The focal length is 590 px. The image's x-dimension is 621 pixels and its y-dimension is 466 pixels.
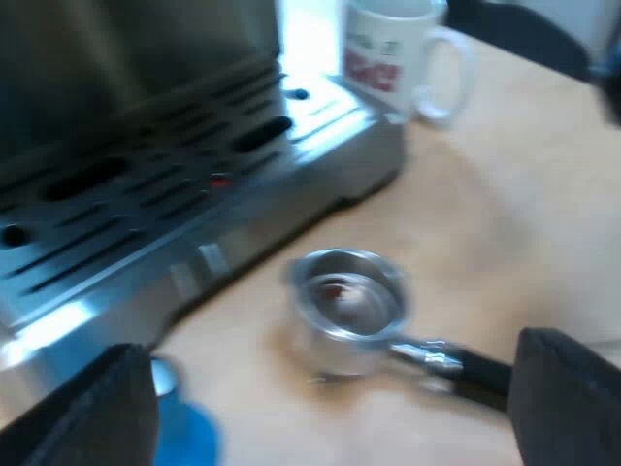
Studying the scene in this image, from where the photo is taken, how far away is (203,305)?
1.170 feet

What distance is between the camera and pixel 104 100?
1.243 feet

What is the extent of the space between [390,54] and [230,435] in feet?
1.04

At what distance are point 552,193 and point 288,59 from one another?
0.767 feet

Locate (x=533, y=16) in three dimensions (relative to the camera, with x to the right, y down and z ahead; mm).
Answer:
(409, -440, 1132)

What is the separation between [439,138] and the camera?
1.672 feet

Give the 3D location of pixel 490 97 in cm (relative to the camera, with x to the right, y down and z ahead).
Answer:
(16.4, -14.4, 56.6)

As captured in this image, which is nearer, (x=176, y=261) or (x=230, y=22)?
(x=176, y=261)

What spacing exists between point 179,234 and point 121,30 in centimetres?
14.2

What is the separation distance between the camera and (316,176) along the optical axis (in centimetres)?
37.7

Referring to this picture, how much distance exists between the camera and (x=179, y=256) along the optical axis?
313 mm

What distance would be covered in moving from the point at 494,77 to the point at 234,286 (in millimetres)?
379

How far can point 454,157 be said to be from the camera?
489 mm

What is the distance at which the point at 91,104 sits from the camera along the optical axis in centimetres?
37.3

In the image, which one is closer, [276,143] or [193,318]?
[193,318]

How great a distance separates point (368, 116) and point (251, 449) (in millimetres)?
239

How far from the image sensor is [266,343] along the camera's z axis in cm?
34.1

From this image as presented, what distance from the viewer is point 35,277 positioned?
0.29 m

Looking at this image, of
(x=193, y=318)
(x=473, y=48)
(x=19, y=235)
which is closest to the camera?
(x=19, y=235)

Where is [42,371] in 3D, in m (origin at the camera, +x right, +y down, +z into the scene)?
(-0.125, 0.056, 0.269)

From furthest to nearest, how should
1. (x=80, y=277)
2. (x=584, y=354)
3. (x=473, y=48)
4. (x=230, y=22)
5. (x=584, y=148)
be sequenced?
(x=473, y=48)
(x=584, y=148)
(x=230, y=22)
(x=80, y=277)
(x=584, y=354)

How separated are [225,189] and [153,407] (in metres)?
0.24

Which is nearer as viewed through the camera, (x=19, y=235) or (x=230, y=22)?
(x=19, y=235)
